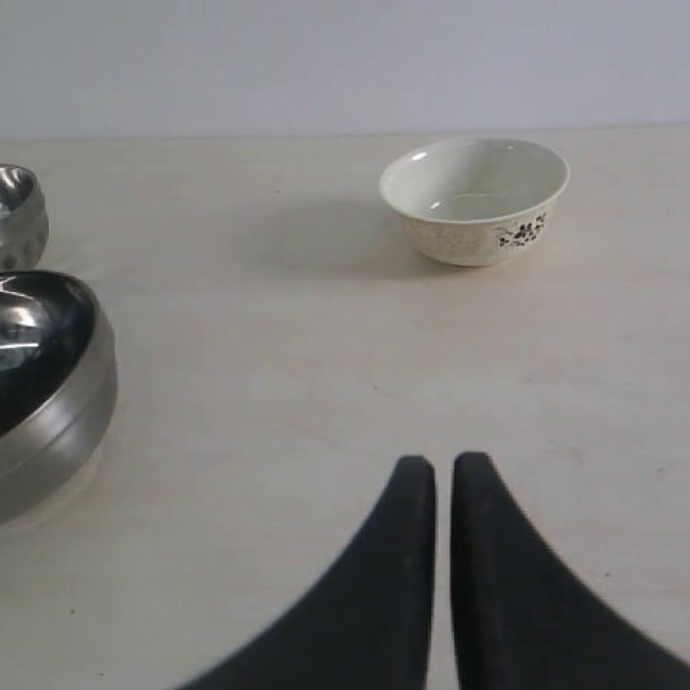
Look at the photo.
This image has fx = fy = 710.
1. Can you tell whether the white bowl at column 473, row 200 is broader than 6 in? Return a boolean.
false
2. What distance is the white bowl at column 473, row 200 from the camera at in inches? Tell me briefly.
20.6 in, roughly.
